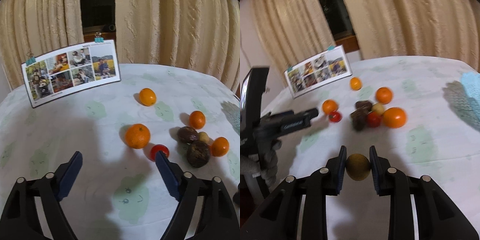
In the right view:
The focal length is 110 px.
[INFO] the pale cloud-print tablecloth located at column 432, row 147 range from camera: 14.4 centimeters
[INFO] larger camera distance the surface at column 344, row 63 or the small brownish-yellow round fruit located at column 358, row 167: The surface at column 344, row 63
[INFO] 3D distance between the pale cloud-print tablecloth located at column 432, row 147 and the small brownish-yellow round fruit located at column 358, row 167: 12.1 centimeters
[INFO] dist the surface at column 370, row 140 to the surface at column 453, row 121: 16.6 centimeters
